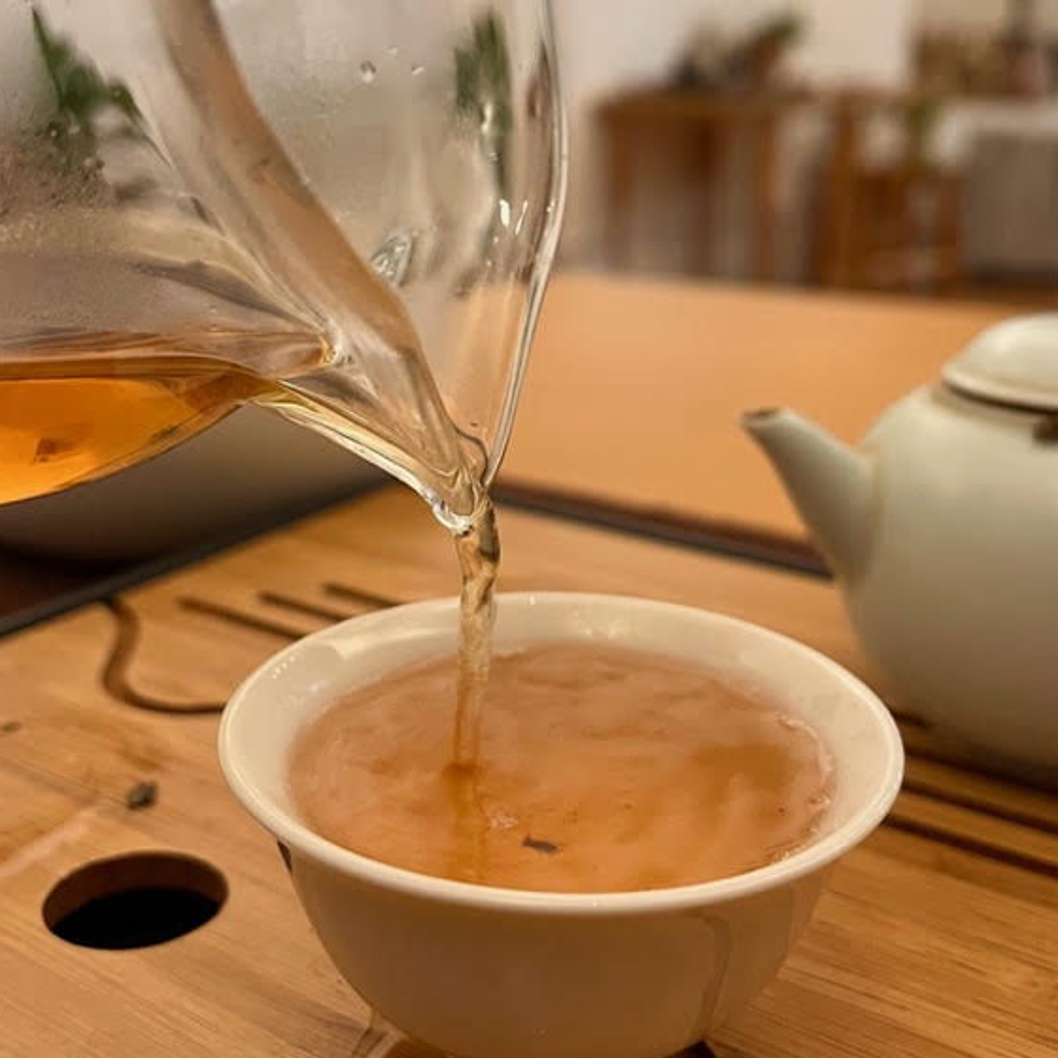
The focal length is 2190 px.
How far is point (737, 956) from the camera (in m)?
0.232
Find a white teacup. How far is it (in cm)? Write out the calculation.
Pixel: (531, 939)
Opposite edges: (288, 854), (854, 843)
Span in the image = √((854 - 288)² + (854 - 843)²) = 566 px
Physical span ≈ 6.0 cm
Depth = focal length × physical span / span in the image = 2190 × 6.0 / 566 = 23.2 cm
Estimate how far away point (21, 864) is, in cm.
28.9
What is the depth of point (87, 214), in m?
0.236
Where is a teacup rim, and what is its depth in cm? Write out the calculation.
Pixel: (558, 898)
Opposite edges: (229, 784), (898, 790)
Span in the image = √((898 - 229)² + (790 - 784)²) = 669 px
Physical span ≈ 6.8 cm
Depth = focal length × physical span / span in the image = 2190 × 6.8 / 669 = 22.3 cm
